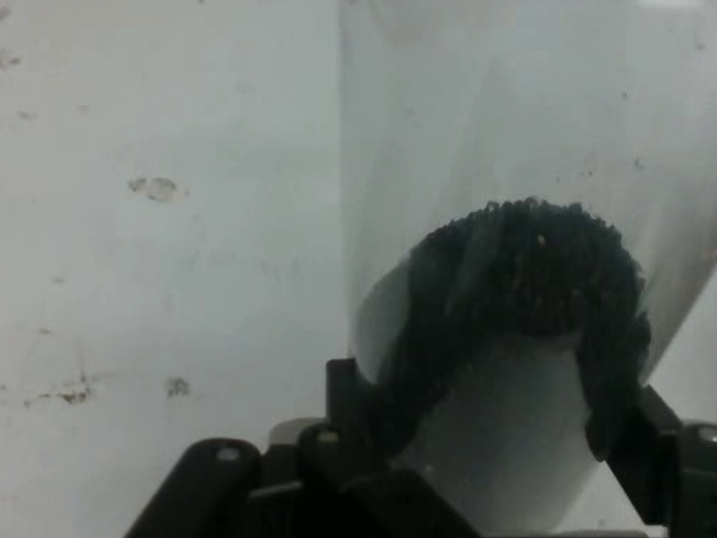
Between the jar at 548,168 and the spot at 39,495, which is nearer the lens? Answer: The spot at 39,495
I need to know: is the spot at 694,394 over 10cm from the camera? True or false? Answer: True
Between the spot at 709,198 and the spot at 158,483, which is further from where the shot was taken? Answer: The spot at 709,198
closest to cam between the spot at 52,200 and the spot at 15,401? Answer: The spot at 15,401
What is the distance between the camera and the spot at 534,146? Answer: About 32.6cm
How far are the jar at 548,168 and the spot at 52,200 from each other? Answer: About 20.2cm
